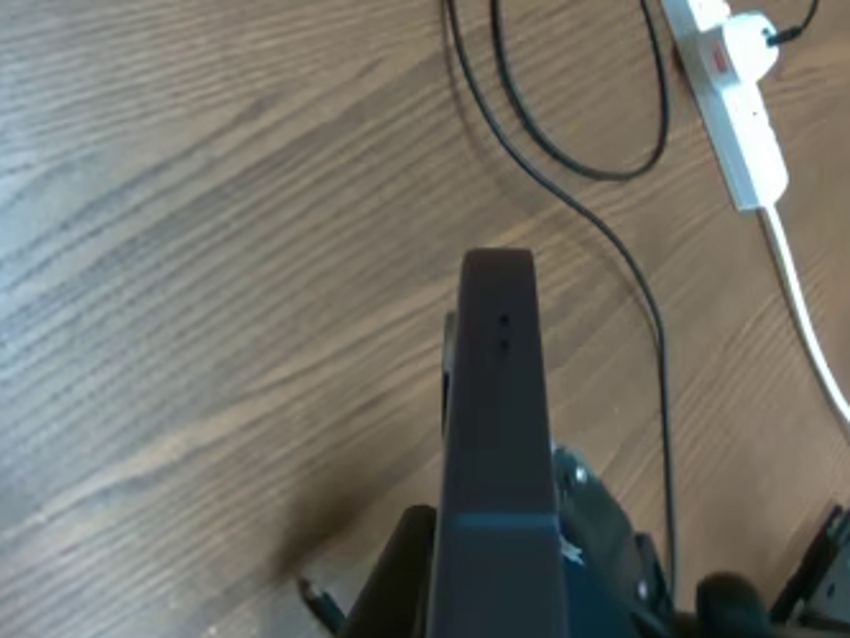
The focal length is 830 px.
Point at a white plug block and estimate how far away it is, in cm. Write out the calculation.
Pixel: (731, 59)
Edge pixels: (695, 92), (772, 65)
Span in pixels = sqrt((772 - 695)^2 + (92 - 65)^2) = 82 px
Actual span ≈ 6.0 cm
Depth = focal length * actual span / span in pixels = 830 * 6.0 / 82 = 60.7 cm
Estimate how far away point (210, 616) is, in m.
0.356
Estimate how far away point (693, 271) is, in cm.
63.3
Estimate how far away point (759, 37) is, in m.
0.627
